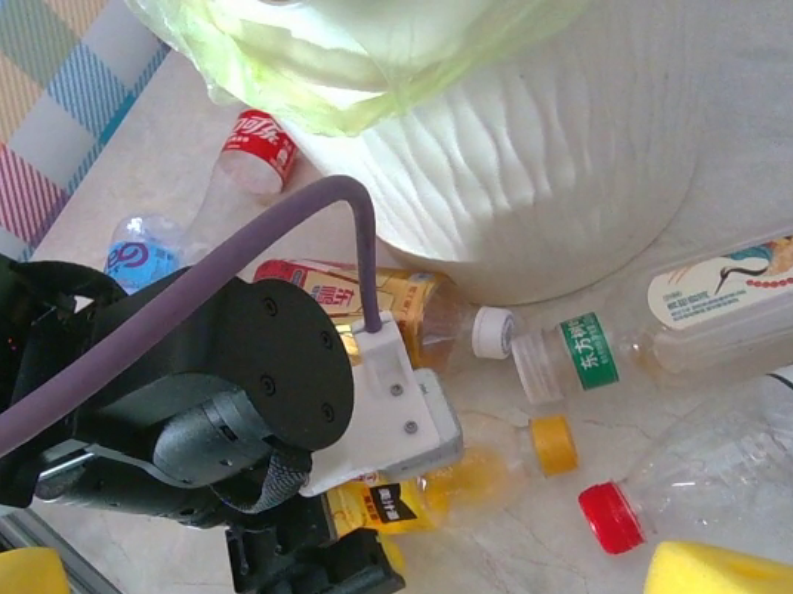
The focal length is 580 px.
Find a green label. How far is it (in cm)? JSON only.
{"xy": [586, 343], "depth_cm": 30.1}
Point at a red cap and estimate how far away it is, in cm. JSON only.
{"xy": [604, 503], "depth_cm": 27.1}
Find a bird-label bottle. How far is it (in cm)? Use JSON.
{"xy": [734, 316], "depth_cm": 26.7}
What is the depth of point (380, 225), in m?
0.343
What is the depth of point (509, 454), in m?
0.344
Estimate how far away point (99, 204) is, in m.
0.694
